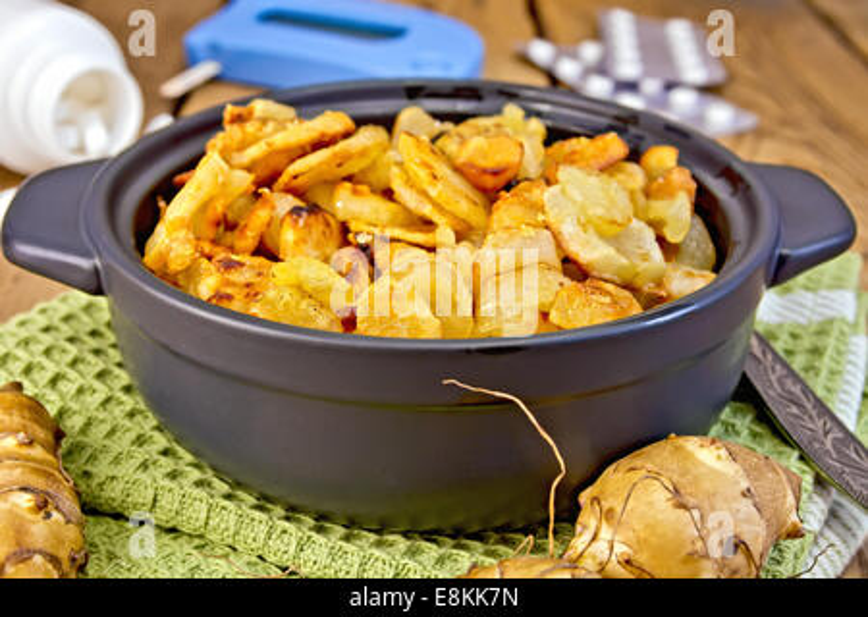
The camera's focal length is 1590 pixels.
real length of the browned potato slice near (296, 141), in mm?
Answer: 30
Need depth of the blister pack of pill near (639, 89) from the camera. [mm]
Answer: 625
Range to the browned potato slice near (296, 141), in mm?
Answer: 376
